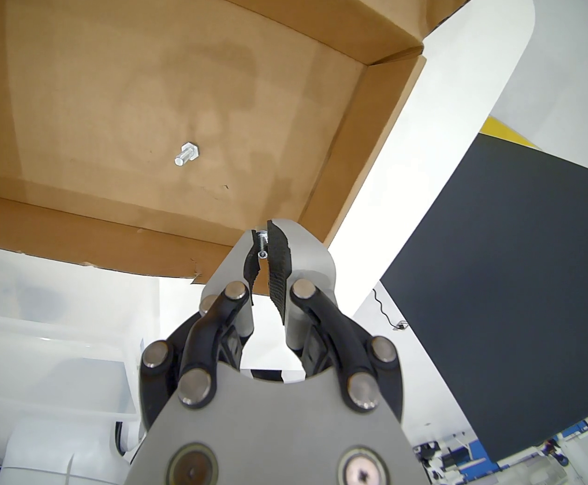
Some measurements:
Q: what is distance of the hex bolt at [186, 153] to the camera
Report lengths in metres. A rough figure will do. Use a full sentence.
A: Along the camera's viewing axis, the hex bolt at [186, 153] is 0.17 m out.
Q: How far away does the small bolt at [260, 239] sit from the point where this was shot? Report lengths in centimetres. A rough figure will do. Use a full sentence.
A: The estimated depth of the small bolt at [260, 239] from the camera is 13 cm.
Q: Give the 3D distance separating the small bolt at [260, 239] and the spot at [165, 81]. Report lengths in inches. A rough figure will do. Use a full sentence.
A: The Euclidean distance from the small bolt at [260, 239] to the spot at [165, 81] measures 6 in.
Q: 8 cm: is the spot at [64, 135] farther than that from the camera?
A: Yes
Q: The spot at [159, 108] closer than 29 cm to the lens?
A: Yes
